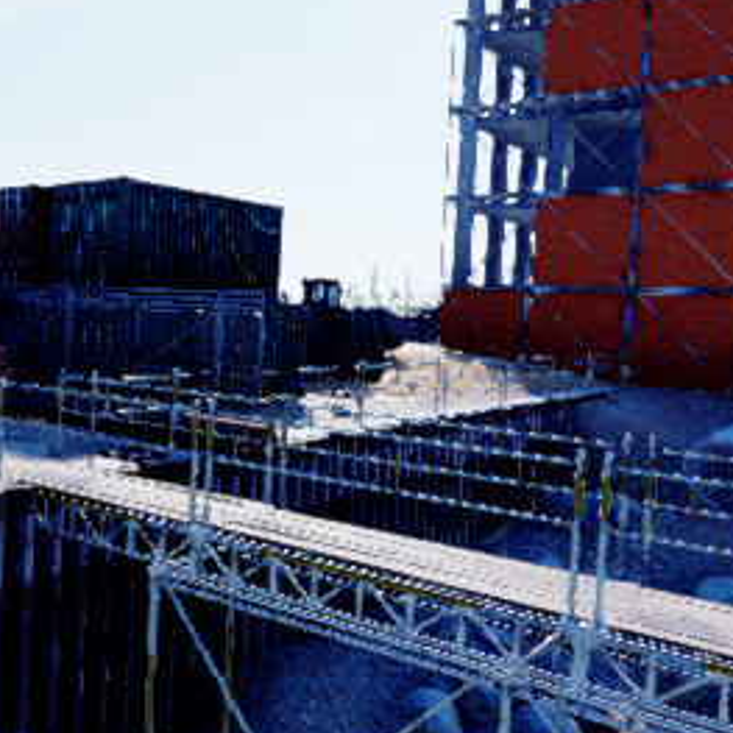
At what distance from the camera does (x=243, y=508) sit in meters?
10.6

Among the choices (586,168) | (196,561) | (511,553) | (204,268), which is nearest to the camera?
(196,561)

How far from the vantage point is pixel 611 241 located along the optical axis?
39.1 m

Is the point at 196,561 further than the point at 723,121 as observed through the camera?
No

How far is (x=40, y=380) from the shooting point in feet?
60.5

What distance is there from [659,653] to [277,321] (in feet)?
51.6

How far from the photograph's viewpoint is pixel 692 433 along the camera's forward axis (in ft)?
108

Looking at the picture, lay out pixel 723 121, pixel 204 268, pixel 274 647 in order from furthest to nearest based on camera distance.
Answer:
pixel 723 121, pixel 204 268, pixel 274 647

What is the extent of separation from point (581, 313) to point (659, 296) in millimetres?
2959

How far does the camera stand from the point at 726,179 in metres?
37.2

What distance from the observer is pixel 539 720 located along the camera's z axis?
735 inches

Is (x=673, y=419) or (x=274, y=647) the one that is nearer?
(x=274, y=647)

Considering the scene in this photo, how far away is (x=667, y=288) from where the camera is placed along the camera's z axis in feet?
125

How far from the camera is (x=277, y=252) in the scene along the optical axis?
79.6ft

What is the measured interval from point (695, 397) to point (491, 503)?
43.9 ft

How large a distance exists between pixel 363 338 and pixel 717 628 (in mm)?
22165

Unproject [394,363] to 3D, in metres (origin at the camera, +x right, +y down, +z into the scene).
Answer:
(0.72, -0.12, 34.68)

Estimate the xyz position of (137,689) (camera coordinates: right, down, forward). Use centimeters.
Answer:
(-352, 491, 1321)

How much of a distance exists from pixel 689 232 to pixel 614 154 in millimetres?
8674

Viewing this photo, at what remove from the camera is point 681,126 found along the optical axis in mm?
37797

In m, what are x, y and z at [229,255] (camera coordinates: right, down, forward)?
(-3.61, -2.85, 22.54)

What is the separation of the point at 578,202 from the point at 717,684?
32773 millimetres

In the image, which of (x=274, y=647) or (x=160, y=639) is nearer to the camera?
(x=160, y=639)
